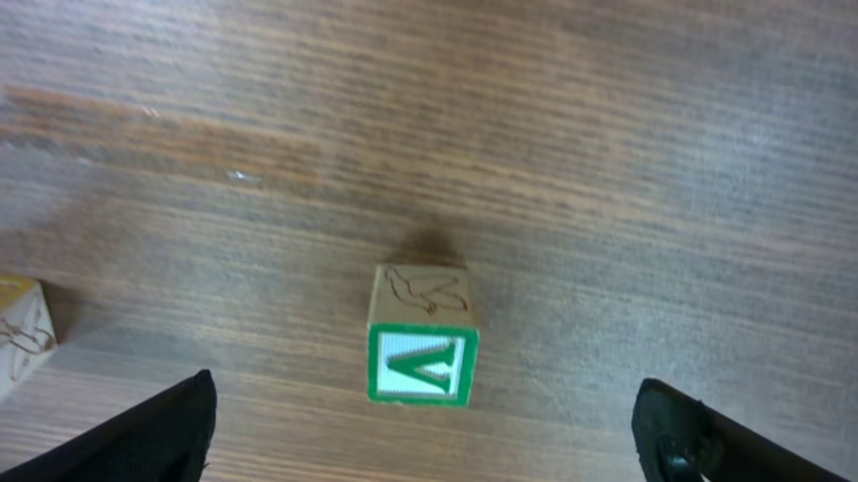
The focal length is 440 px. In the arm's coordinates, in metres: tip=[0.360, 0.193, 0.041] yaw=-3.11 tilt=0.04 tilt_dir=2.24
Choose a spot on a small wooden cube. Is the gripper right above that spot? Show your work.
Small wooden cube: pixel (424, 334)
Where the gripper would land: (423, 335)
Gap right in the image ≈ 0.001 m
Gap up in the image ≈ 0.001 m
Image right, in the arm's axes = (cos(yaw), sin(yaw)) = (cos(-3.11), sin(-3.11)) = (-1.000, -0.032)
Image up, in the arm's axes = (-sin(yaw), cos(yaw)) = (0.032, -1.000)
Move = gap right × image right + gap up × image up = 0.001 × (-1.000, -0.032) + 0.001 × (0.032, -1.000) = (-0.001, -0.001) m
New position = tip + move = (0.360, 0.193) + (-0.001, -0.001) = (0.359, 0.192) m
Distance to move = √((-0.001)² + (-0.001)²) = 0.001 m
Lined up (within 0.02 m)? 0.001 < 0.02, so yes
